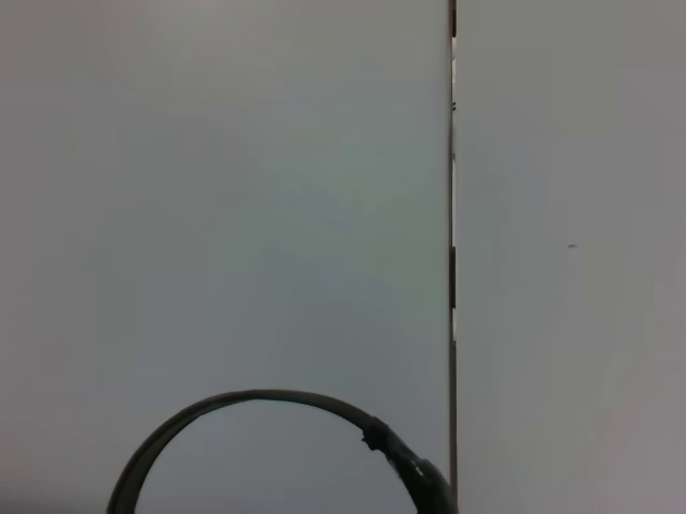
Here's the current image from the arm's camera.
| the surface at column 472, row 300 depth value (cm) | 44.5 |
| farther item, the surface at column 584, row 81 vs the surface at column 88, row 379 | surface at column 88, row 379 |
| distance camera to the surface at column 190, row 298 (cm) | 49.4 |
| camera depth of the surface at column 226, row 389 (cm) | 48.5 |
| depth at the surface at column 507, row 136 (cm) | 44.1 |
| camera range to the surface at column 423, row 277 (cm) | 45.2 |
